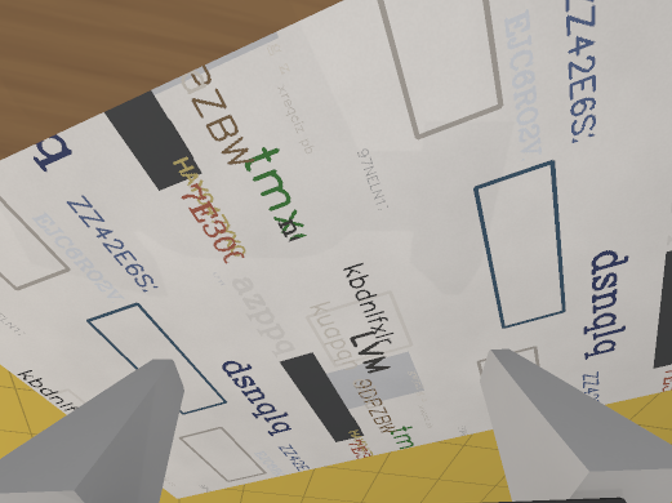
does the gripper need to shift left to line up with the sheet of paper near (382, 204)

no

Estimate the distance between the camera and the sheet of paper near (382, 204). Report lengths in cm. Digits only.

12.6

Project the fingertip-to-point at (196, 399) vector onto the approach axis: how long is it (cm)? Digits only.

2.8

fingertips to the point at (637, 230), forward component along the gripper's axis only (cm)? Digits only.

2.7

